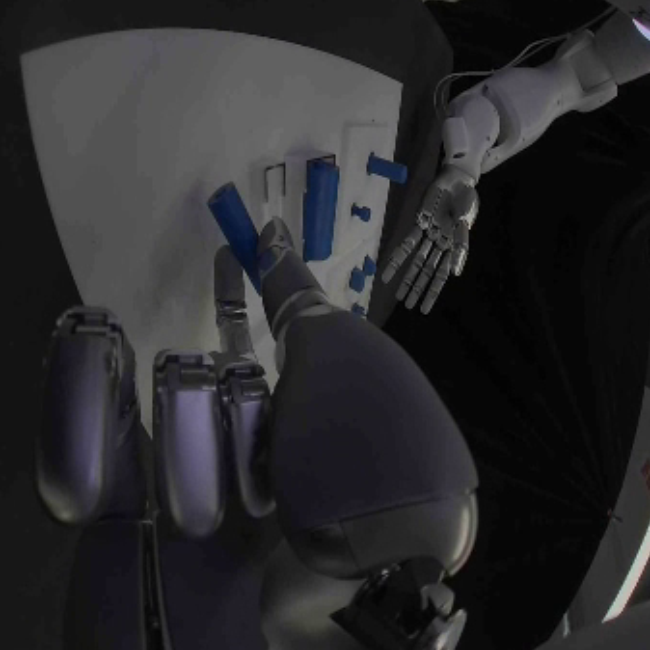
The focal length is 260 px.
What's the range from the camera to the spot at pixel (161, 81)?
~9.2 cm.
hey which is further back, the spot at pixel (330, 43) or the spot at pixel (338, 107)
The spot at pixel (338, 107).
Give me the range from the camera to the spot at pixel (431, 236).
~39.0 cm.
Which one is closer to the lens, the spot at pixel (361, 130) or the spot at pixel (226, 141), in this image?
The spot at pixel (226, 141).
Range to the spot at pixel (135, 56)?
~7.6 cm.
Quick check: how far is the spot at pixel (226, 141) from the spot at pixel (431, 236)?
~33.9 cm.
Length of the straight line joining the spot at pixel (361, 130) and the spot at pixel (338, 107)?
~5.2 cm.
